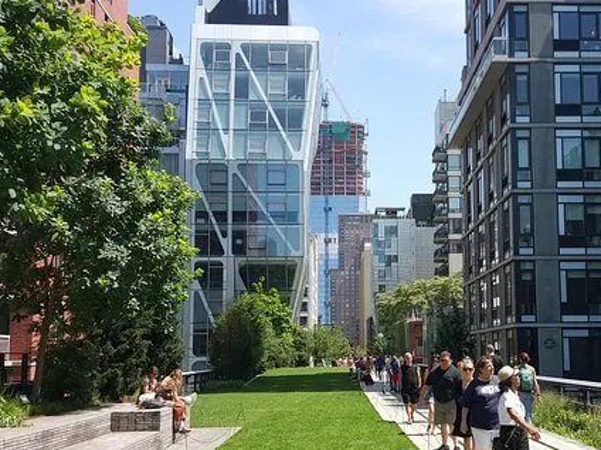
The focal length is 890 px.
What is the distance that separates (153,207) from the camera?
2157cm

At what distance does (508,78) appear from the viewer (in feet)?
151

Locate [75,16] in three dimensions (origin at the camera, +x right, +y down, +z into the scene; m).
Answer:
(-3.82, -3.56, 15.49)

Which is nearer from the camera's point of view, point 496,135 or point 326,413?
point 326,413

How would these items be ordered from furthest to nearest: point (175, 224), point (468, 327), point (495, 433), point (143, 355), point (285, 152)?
1. point (285, 152)
2. point (468, 327)
3. point (143, 355)
4. point (175, 224)
5. point (495, 433)

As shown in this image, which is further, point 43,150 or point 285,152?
point 285,152

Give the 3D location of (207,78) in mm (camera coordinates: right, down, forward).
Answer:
(-8081, -12802, 78717)

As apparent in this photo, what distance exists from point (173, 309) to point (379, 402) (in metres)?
11.1

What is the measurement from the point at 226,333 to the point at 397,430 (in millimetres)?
31356

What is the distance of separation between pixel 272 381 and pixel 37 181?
38.6m

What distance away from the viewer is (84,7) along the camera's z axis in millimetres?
36623

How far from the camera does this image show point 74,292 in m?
19.5

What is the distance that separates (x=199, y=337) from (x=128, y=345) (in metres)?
48.2

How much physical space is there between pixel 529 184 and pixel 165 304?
26715mm

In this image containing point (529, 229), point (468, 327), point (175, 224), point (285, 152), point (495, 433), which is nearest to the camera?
point (495, 433)

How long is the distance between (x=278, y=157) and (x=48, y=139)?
2521 inches

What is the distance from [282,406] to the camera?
2961 cm

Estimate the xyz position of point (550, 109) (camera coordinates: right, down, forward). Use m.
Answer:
(12.75, -5.89, 45.01)

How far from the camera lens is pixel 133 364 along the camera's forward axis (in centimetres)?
2743

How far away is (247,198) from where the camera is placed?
74910 mm

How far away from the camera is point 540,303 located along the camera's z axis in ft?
142

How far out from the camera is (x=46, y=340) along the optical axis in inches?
844

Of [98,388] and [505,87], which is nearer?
[98,388]
